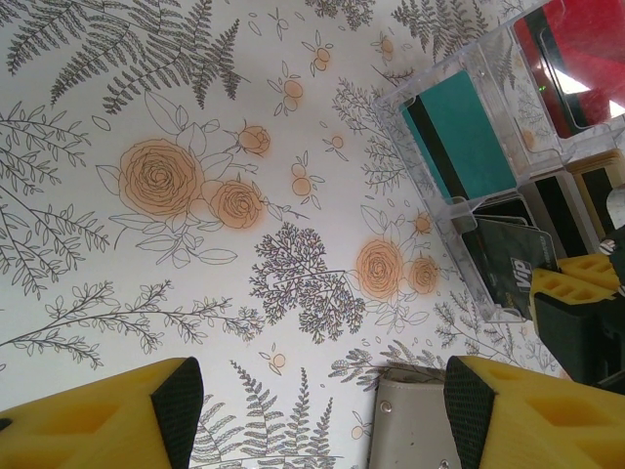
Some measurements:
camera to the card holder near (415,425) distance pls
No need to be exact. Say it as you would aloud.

Two hundred forty millimetres.

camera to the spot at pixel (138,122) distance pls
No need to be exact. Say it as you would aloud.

One hundred eighty-seven millimetres.

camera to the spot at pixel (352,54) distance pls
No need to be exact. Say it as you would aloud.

Two hundred sixty-three millimetres.

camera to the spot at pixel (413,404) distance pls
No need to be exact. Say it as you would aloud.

Two hundred forty-two millimetres.

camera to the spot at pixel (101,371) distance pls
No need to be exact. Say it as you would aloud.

One hundred sixty-nine millimetres.

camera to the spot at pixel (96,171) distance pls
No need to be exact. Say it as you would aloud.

One hundred seventy-six millimetres.

